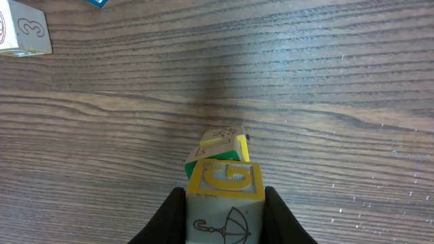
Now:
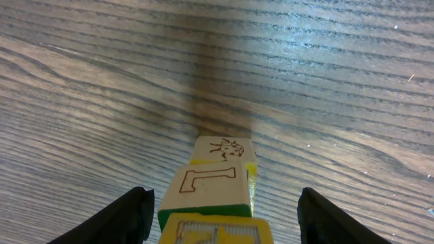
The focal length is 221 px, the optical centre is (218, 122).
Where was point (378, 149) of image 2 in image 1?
[338, 112]
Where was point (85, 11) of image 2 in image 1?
[115, 64]
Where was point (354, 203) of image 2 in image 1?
[334, 158]
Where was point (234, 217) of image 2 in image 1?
[229, 159]
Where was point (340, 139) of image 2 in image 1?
[307, 111]
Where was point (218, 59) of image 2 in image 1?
[206, 74]
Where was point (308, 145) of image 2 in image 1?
[285, 121]
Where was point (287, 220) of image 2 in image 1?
[286, 183]
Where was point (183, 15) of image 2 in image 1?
[178, 52]
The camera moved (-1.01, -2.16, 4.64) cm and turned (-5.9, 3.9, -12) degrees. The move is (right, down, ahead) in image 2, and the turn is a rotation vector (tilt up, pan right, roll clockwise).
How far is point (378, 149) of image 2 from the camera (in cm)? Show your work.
In image 1: (338, 112)
Lens distortion: small
Corrected for the turn = (338, 112) rotated by (5.9, -3.9, 12) degrees = (322, 113)
Disparity in x = 322 − 378 = -56 px
Pixels from centre = 322 − 218 = 104 px
Depth = (focal length × move right − pixels from centre × move ahead) / disparity = (221 × (-1.01) − 104 × 4.64) / (-56) = (-223.21 − 482.56) / (-56) = -705.77 / (-56) = 12.6 cm
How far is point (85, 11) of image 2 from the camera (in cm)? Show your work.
In image 1: (115, 64)
Lens distortion: small
Corrected for the turn = (115, 64) rotated by (5.9, -3.9, 12) degrees = (110, 13)
Disparity in x = 110 − 85 = 25 px
Pixels from centre = 110 − 218 = -108 px
Depth = (focal length × move right − pixels from centre × move ahead) / disparity = (221 × (-1.01) − (-108) × 4.64) / 25 = (-223.21 − (-501.12)) / 25 = 277.91 / 25 = 11.1 cm
